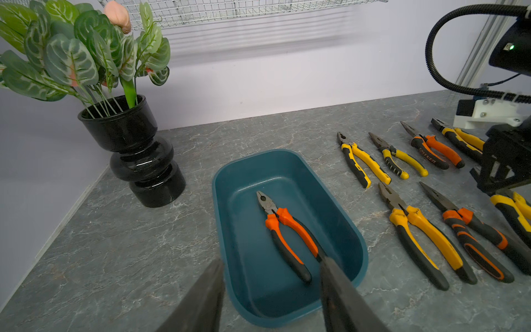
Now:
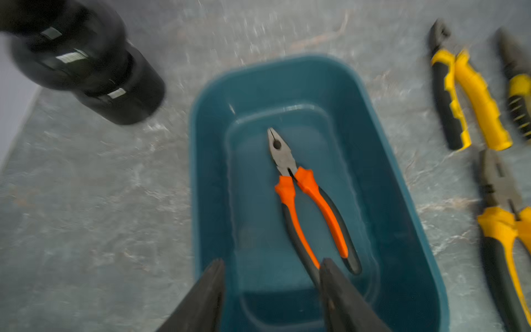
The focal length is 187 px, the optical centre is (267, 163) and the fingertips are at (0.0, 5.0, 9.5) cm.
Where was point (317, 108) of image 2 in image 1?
[284, 178]
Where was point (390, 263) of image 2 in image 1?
[346, 255]
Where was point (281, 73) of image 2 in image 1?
[260, 160]
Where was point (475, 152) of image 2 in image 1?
[376, 186]
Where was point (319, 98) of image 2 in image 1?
[284, 172]
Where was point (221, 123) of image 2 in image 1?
[226, 194]
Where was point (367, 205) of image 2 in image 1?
[324, 224]
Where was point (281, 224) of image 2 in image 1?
[271, 244]
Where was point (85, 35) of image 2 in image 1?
[154, 153]
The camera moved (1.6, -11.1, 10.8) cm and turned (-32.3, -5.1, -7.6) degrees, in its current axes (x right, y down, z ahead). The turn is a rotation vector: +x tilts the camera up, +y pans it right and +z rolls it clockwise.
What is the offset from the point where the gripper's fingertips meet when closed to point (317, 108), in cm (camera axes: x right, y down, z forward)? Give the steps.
Match in image 1: (284, 178)
Lens distortion: small, but non-square pixels can throw off triangulation
Depth ≈ 23.3 cm
Right of the camera ≈ 6.2 cm
Down from the camera ≈ -6.4 cm
From the fingertips = (right, down, depth) - fingertips = (6.2, -6.4, 23.3) - (0.0, 5.0, 9.5) = (6.2, -11.4, 13.8) cm
Would closing now pinch that exact spot? no
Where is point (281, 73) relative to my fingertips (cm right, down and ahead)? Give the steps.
Match in image 1: (260, 160)
Lens distortion: small, but non-square pixels can throw off triangulation
Depth ≈ 19.8 cm
Right of the camera ≈ 1.4 cm
Down from the camera ≈ -8.9 cm
From the fingertips = (right, down, depth) - fingertips = (1.4, -8.9, 19.8) - (0.0, 5.0, 9.5) = (1.4, -13.9, 10.3) cm
Would closing now pinch that exact spot? no
